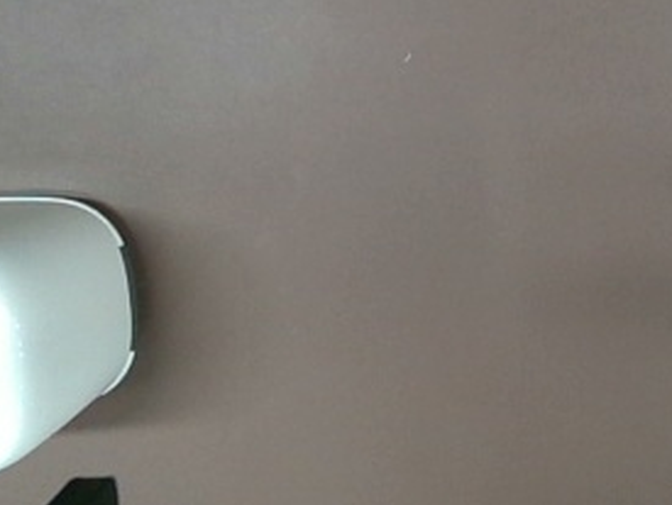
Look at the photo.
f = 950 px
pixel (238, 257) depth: 64 cm
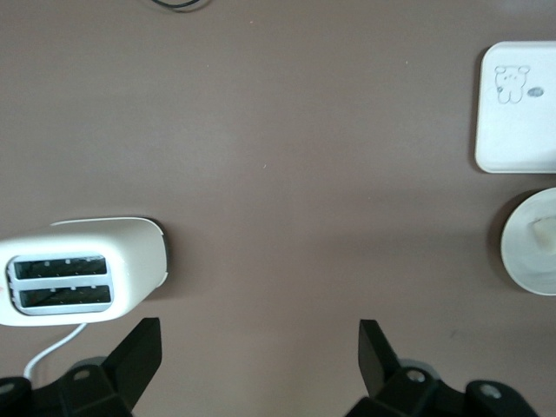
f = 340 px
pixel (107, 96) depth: 58 cm
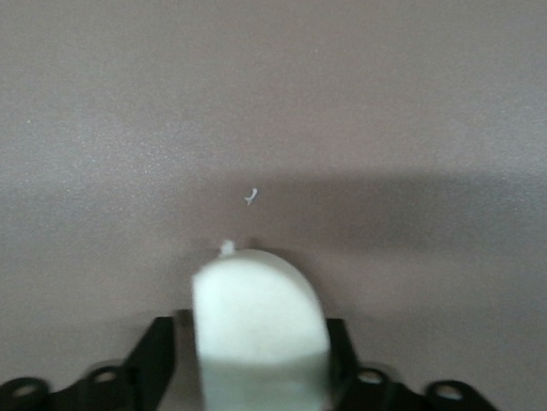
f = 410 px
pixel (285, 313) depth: 14 cm
